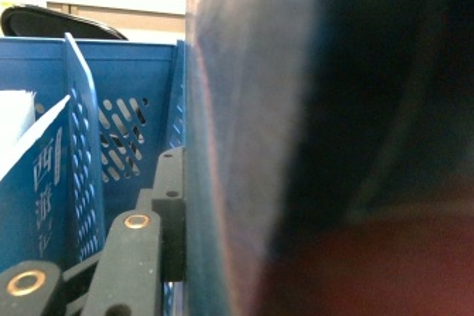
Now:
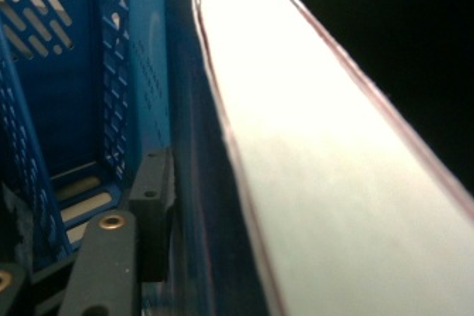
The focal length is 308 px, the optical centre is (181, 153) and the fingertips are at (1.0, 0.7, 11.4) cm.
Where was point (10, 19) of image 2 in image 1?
[100, 156]
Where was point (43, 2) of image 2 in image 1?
[124, 146]
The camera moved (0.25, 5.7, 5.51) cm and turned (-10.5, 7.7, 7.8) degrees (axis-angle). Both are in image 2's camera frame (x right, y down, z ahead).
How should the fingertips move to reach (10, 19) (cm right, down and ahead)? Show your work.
Match in image 1: (100, 156)
Lens distortion: small
With the camera's turn undone = (100, 156) rotated by (10.5, -7.7, -7.8) degrees = (50, 113)
Parallax in y = 113 - 19 = 94 px
Pixels from centre = 113 - 153 = -40 px
Depth = (focal length * move down - pixels from centre * move ahead) / parallax = (308 * 5.7 - (-40) * 5.51) / 94 = (1755.6 - (-220.4)) / 94 = 1976 / 94 = 21.0 cm
Right of the camera = (x - centre x) * depth / focal length = (10 - 181) * 21.0 / 308 = -11.7 cm
Down from the camera = (y - centre y) * depth / focal length = (19 - 153) * 21.0 / 308 = -9.1 cm
Offset = (right, down, depth) - fingertips = (-11.7, -9.1, 21.0) - (1.0, 0.7, 11.4) = (-12.7, -9.8, 9.6) cm
Between the fingers? no
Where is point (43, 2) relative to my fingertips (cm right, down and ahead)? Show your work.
Match in image 1: (124, 146)
Lens distortion: small
With the camera's turn undone = (124, 146) rotated by (10.5, -7.7, -7.8) degrees = (74, 99)
Parallax in y = 99 - 2 = 97 px
Pixels from centre = 99 - 153 = -54 px
Depth = (focal length * move down - pixels from centre * move ahead) / parallax = (308 * 5.7 - (-54) * 5.51) / 97 = (1755.6 - (-297.54)) / 97 = 2053.14 / 97 = 21.2 cm
Right of the camera = (x - centre x) * depth / focal length = (43 - 181) * 21.2 / 308 = -9.5 cm
Down from the camera = (y - centre y) * depth / focal length = (2 - 153) * 21.2 / 308 = -10.4 cm
Offset = (right, down, depth) - fingertips = (-9.5, -10.4, 21.2) - (1.0, 0.7, 11.4) = (-10.5, -11.1, 9.8) cm
Between the fingers? no
